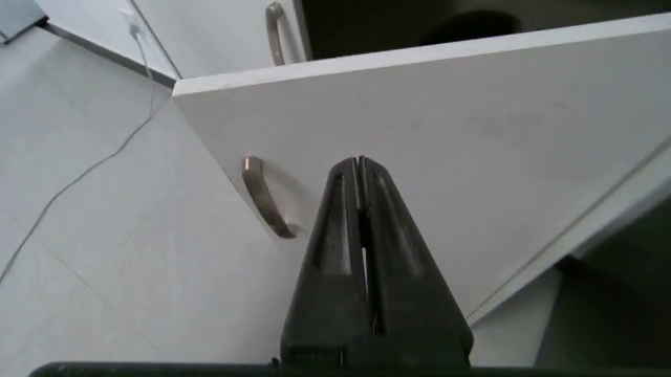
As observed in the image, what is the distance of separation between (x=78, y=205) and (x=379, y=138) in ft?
4.711

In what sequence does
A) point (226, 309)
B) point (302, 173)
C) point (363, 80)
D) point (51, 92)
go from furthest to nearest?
point (51, 92) > point (226, 309) > point (302, 173) > point (363, 80)

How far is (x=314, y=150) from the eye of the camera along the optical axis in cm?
20.9

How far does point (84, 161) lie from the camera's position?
135.8 cm

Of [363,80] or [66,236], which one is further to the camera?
[66,236]

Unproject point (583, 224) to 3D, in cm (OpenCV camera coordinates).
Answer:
(22.1, 3.3, 30.2)

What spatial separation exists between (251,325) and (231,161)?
876mm

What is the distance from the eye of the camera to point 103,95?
1529mm

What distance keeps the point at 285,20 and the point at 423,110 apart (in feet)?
0.657

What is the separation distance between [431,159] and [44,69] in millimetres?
2158

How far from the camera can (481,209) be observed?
0.283 metres

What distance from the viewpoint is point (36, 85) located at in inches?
64.46

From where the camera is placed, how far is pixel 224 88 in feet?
0.551

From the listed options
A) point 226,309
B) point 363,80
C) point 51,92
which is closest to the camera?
point 363,80

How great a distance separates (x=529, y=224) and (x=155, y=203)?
47.46 inches

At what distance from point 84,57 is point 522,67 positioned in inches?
82.69

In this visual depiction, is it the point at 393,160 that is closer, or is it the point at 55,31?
the point at 393,160

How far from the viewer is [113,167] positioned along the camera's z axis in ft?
4.338

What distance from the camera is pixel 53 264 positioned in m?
1.157

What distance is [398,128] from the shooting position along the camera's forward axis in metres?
0.192

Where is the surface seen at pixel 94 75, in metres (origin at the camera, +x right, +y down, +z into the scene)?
(-1.113, -0.525, 1.604)

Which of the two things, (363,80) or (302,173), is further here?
(302,173)

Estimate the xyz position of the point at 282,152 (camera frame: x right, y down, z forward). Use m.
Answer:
(-0.031, -0.022, 0.211)
